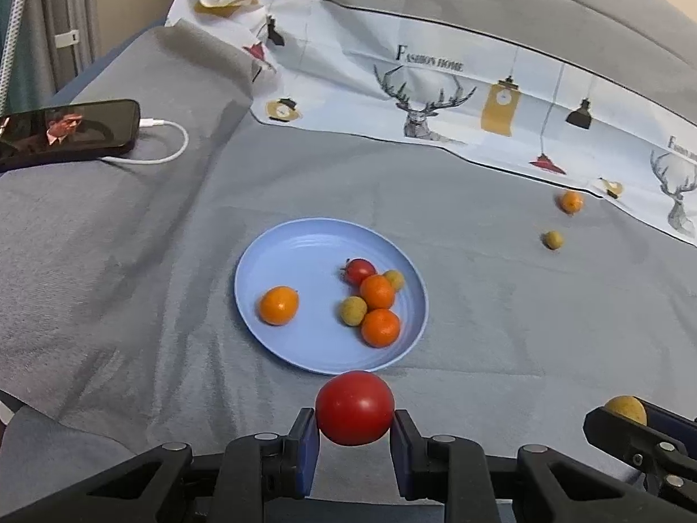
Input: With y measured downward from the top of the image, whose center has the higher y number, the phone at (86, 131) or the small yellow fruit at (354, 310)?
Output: the small yellow fruit
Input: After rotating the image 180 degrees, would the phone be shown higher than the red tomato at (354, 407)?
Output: no
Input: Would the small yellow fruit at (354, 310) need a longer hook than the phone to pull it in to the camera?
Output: yes
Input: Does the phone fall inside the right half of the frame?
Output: no
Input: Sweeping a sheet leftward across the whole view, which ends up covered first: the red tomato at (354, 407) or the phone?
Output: the red tomato
